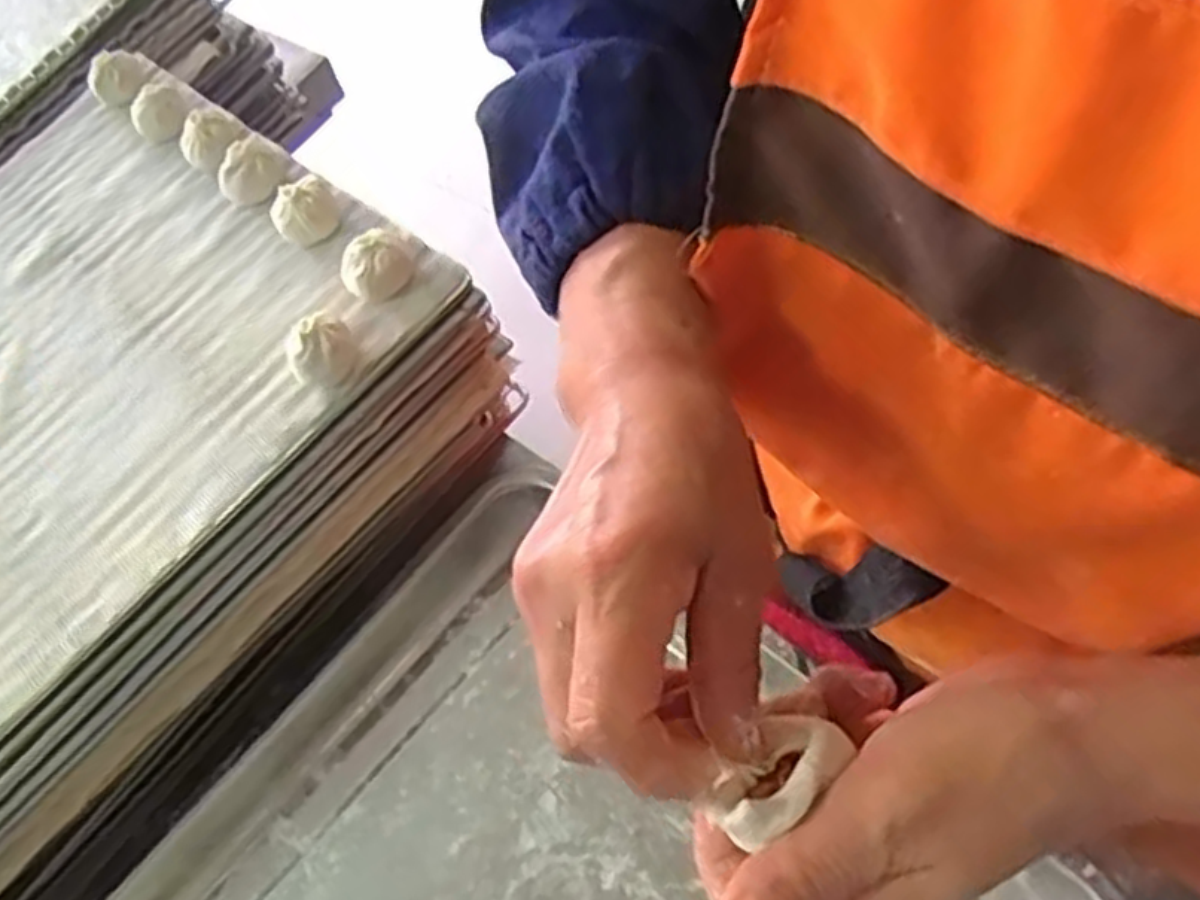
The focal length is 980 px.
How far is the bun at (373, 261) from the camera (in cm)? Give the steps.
Opposite edges: (339, 266), (416, 266)
Actual size: about 4.4 cm
Apparent size = 416 - 339 = 77 px
Distance = focal length * actual size / apparent size = 980 * 4.4 / 77 = 56.0 cm
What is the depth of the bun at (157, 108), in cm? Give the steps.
Opposite edges: (160, 80), (160, 145)
Actual size: about 4.6 cm
Apparent size = 145 - 80 = 65 px
Distance = focal length * actual size / apparent size = 980 * 4.6 / 65 = 69.4 cm
